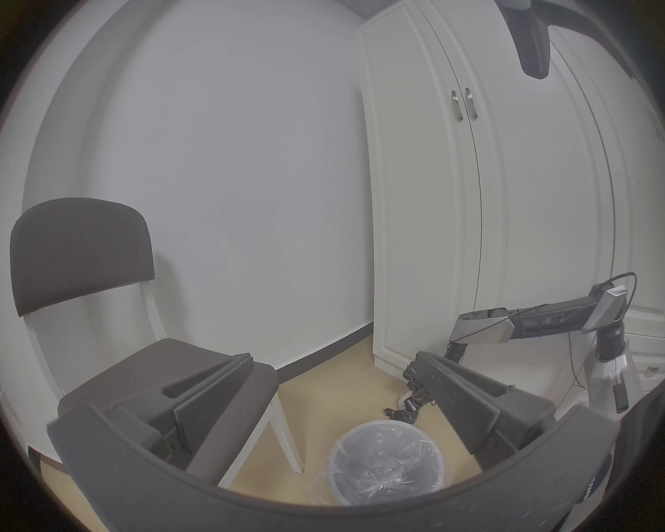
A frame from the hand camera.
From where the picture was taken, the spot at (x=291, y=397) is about sixty-six centimetres away.
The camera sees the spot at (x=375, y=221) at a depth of seventy centimetres.
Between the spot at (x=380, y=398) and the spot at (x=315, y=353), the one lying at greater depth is the spot at (x=315, y=353).
